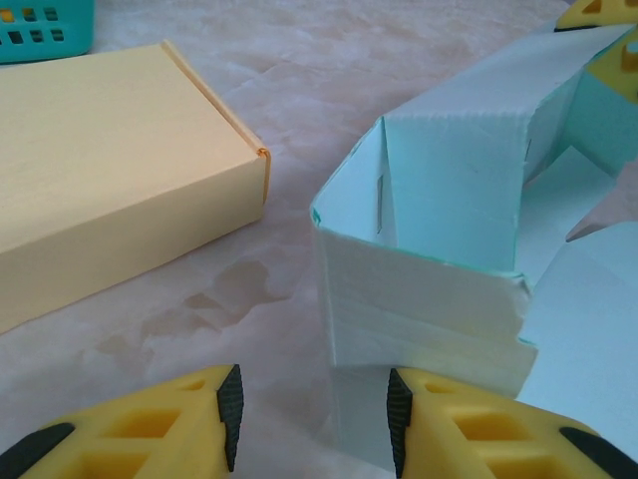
fingertip move to the basket at 38,29 (cm; count left and up and forward as positive) = (+16.1, +8.4, +18.6)
hand move to the paper box at 130,167 (cm; use signs: + is left and up and forward) = (+7.2, +3.2, +7.9)
